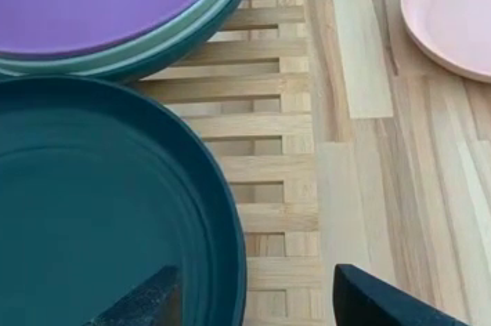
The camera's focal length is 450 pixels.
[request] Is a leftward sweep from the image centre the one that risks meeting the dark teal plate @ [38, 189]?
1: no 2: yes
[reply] 2
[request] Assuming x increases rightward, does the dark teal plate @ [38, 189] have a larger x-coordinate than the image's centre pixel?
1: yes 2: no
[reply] 2
